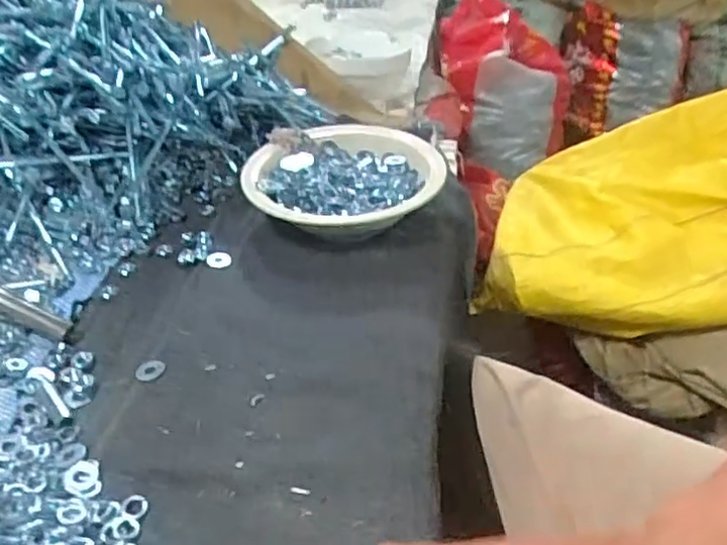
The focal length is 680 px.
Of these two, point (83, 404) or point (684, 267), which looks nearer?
point (83, 404)

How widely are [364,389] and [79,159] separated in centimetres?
37.0

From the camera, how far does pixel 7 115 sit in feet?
1.91

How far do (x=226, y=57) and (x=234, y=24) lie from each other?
131 millimetres

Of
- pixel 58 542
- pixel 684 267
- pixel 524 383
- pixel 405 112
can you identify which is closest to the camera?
pixel 58 542

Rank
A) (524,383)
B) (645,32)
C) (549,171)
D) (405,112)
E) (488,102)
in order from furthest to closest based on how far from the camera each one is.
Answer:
(645,32)
(488,102)
(549,171)
(405,112)
(524,383)

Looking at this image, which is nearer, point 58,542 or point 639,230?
point 58,542

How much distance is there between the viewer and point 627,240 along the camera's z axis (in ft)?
2.43

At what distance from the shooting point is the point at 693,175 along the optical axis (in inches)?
33.37

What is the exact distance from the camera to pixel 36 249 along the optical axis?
1.868ft

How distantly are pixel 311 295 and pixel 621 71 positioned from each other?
1.38 m

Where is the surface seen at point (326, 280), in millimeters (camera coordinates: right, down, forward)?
(-29, 6, 528)

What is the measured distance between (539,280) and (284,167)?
0.31 meters

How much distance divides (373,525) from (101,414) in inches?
7.36

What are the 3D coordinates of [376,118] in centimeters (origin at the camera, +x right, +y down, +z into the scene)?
(1.5, -17.8, 78.9)

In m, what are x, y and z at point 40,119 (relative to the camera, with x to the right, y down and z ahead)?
(-0.286, -0.136, 0.606)

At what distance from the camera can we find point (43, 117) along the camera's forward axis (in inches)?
23.88

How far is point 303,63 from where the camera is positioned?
73.8 cm

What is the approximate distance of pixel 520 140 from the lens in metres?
1.21

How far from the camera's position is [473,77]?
1.20 meters

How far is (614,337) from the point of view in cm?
74.8

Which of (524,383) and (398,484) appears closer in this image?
(398,484)

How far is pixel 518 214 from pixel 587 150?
0.15m
